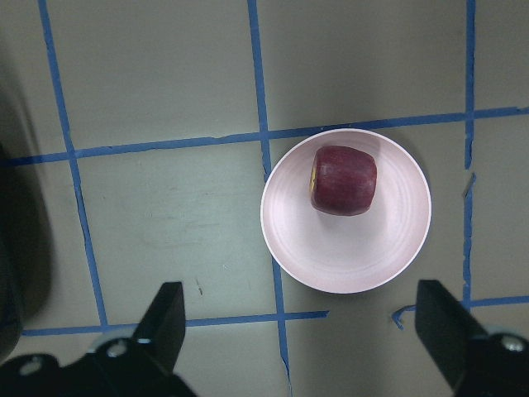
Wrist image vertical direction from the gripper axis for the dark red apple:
up
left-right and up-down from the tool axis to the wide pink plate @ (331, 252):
2.2 in to the right, then 3.8 in down
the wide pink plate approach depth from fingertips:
12.2 in
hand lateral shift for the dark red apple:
2.2 in to the right
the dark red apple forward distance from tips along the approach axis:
9.5 in
